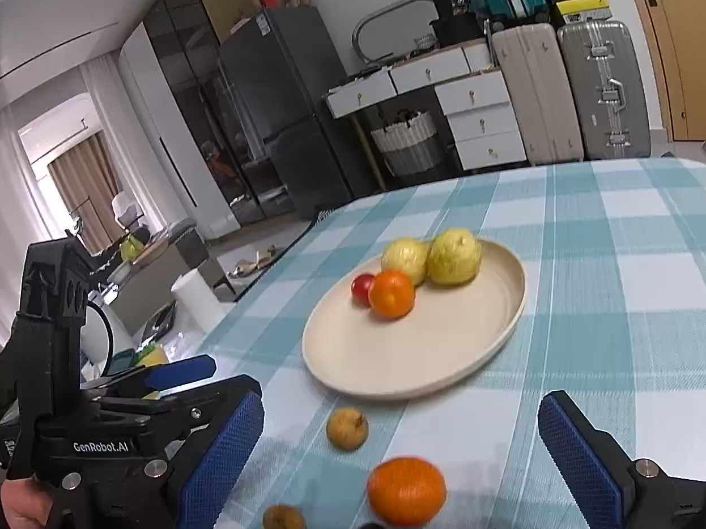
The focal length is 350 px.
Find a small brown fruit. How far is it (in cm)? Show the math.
Location: (348, 428)
Edges: (326, 429), (368, 429)
Size in the image = 368 - 326 = 42 px
True size ≈ 2.6 cm
Depth = focal length · true size / size in the image = 350 · 2.6 / 42 = 21.7 cm
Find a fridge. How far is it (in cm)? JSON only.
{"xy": [279, 63], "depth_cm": 149.9}
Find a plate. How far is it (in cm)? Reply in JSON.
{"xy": [361, 354], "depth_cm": 27.7}
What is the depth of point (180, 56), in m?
1.737
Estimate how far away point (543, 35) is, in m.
1.132
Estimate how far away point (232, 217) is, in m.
2.744
